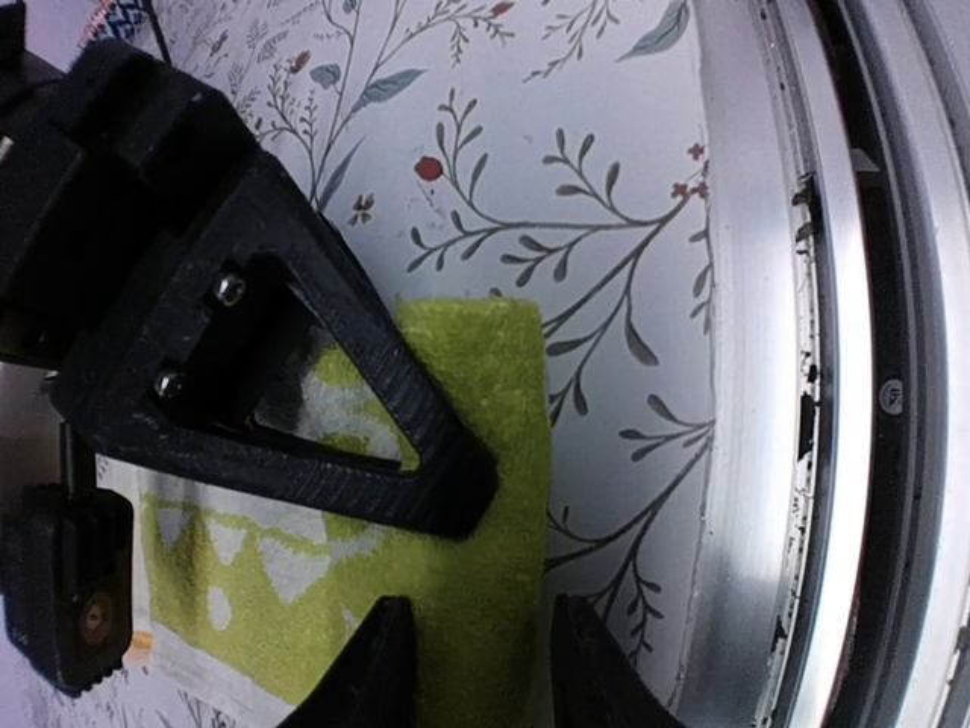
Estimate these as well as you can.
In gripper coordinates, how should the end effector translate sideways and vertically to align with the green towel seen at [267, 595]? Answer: The gripper should go 6.2 cm to the left and 3.2 cm down.
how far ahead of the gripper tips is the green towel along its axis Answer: Approximately 2.6 cm.
